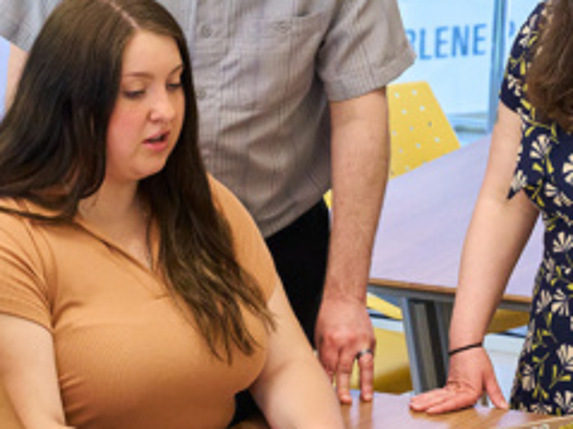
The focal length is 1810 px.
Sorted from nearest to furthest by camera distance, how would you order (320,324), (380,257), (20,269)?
(20,269), (320,324), (380,257)

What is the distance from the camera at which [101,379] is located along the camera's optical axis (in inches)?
84.5

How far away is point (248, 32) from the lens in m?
2.70

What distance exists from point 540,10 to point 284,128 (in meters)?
0.50

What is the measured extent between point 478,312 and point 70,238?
0.60 meters

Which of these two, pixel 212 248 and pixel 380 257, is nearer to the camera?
pixel 212 248

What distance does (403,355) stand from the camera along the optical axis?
3.63 m

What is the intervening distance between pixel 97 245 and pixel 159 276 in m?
0.09

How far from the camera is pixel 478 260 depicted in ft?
8.20

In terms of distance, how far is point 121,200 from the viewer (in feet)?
7.36

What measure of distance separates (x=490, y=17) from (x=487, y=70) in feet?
0.55

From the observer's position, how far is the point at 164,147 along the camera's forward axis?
2179 millimetres

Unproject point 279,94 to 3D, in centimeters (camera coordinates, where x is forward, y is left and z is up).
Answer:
(275, 1, 18)

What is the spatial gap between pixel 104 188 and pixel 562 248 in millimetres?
636

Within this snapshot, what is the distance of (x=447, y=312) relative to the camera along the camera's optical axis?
127 inches

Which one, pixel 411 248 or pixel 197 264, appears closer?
pixel 197 264

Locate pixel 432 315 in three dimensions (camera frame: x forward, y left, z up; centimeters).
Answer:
(319, -25, -18)

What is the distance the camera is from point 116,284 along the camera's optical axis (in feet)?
7.19

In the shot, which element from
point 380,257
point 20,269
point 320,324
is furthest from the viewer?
point 380,257

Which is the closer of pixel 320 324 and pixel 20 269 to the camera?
pixel 20 269

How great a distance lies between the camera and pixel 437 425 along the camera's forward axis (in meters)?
2.33

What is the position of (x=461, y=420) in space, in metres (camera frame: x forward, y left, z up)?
(2.35, -0.22, -0.26)

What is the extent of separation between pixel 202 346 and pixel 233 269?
14cm
